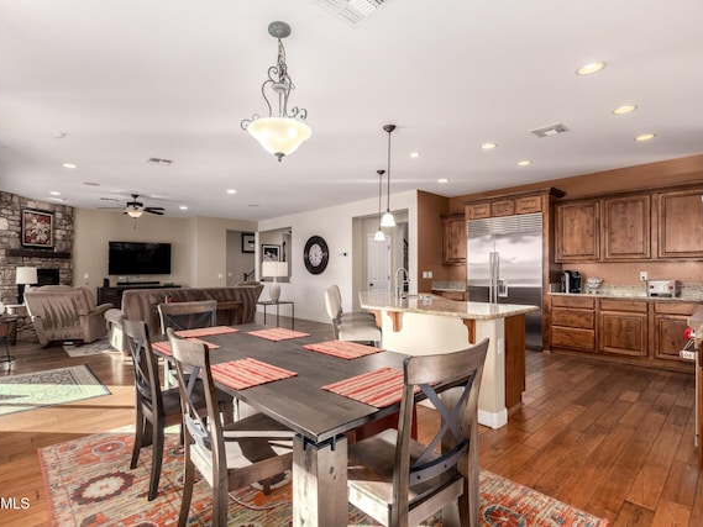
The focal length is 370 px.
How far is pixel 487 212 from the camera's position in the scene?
19.7 feet

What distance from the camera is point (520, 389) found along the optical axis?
3.28 metres

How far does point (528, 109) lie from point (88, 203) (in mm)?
8445

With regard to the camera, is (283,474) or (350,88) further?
(350,88)

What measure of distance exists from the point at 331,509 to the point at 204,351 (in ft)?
2.24

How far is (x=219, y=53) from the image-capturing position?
7.73ft

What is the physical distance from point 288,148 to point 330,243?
19.6ft

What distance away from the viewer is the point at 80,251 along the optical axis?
27.0ft

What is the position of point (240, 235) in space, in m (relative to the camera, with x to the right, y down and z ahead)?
(-3.48, -0.89, 11.26)

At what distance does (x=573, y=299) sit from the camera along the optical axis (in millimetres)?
5255

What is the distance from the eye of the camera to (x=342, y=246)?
7.89 meters

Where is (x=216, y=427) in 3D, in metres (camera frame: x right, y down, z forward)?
(-0.50, 0.61, 1.33)

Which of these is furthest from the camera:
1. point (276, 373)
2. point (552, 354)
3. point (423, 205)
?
point (423, 205)

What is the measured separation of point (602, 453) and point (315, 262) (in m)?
6.70

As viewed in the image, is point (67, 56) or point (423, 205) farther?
point (423, 205)

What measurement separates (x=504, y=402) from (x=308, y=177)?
13.3 feet

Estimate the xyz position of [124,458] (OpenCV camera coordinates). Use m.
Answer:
(-1.47, 1.26, 2.31)

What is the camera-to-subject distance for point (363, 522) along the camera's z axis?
1773mm

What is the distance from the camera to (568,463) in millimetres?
2368

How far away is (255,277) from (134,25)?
9.09 meters

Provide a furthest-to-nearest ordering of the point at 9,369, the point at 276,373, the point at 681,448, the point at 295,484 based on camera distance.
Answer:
the point at 9,369 → the point at 681,448 → the point at 276,373 → the point at 295,484

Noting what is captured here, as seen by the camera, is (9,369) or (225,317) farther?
(225,317)

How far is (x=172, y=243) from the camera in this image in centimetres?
971
